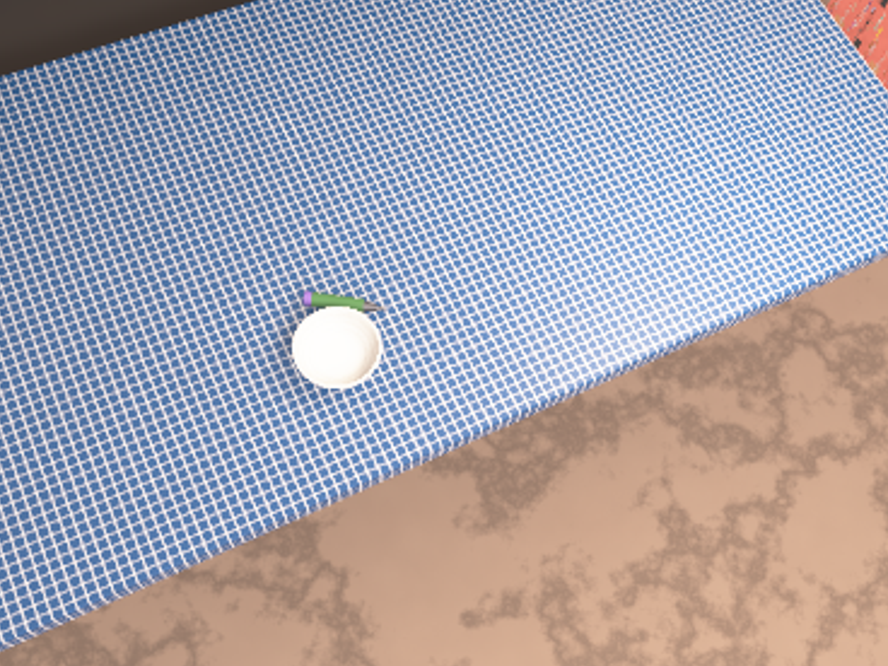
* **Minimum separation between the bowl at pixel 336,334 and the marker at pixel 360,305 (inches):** 0.4 inches
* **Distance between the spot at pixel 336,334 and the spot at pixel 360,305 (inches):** 1.6 inches
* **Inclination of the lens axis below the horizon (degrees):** 65°
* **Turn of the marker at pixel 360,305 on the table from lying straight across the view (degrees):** 7°
